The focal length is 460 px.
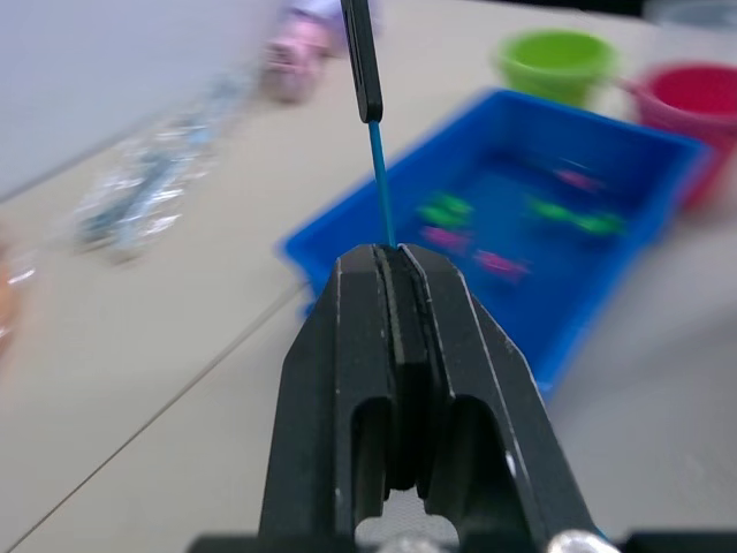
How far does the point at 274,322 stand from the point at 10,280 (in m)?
0.28

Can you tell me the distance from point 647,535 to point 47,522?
358 mm

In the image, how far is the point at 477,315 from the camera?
0.220 feet

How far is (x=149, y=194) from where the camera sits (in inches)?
20.88

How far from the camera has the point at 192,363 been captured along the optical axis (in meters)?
0.36

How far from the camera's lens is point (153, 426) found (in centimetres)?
32.8

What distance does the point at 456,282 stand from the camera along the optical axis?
7.2 centimetres

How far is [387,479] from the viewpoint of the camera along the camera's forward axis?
65mm

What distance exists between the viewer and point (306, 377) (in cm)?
6.1

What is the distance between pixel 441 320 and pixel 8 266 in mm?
544

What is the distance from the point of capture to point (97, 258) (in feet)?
1.53

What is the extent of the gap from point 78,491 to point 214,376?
0.369 ft

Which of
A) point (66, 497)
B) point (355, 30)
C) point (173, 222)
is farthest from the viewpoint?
point (173, 222)

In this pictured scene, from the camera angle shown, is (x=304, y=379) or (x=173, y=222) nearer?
(x=304, y=379)

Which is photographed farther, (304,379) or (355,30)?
(355,30)

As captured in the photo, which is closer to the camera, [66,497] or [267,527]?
[267,527]

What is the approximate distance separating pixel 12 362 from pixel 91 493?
0.17 meters

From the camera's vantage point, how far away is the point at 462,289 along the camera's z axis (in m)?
0.07

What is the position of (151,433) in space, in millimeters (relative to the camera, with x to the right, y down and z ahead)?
(-157, 115, 324)

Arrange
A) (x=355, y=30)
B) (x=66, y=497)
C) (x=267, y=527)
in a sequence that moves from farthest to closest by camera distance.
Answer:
1. (x=66, y=497)
2. (x=355, y=30)
3. (x=267, y=527)

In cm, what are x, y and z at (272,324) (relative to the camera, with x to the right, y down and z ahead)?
(-8.1, 4.2, 37.8)

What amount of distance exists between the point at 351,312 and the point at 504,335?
2.2 cm

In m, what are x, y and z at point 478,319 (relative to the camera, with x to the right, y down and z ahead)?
(0.016, 0.007, 0.066)
